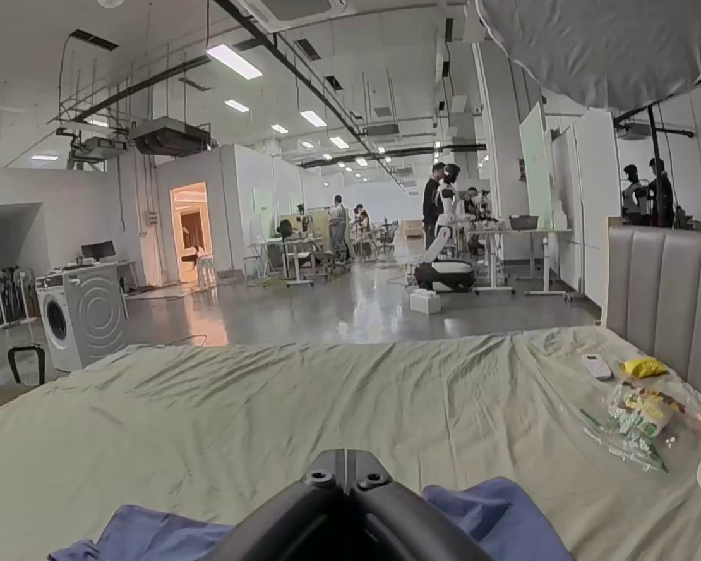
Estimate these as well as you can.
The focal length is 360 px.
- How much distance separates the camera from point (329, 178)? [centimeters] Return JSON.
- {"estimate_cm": 749.5}
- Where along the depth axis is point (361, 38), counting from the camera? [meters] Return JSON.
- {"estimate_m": 6.441}
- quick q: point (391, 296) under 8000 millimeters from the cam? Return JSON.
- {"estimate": true}
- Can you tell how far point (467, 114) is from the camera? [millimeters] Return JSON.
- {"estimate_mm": 6782}
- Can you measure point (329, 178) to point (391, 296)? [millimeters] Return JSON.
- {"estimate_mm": 4087}
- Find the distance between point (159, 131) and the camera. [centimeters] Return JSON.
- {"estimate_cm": 602.5}
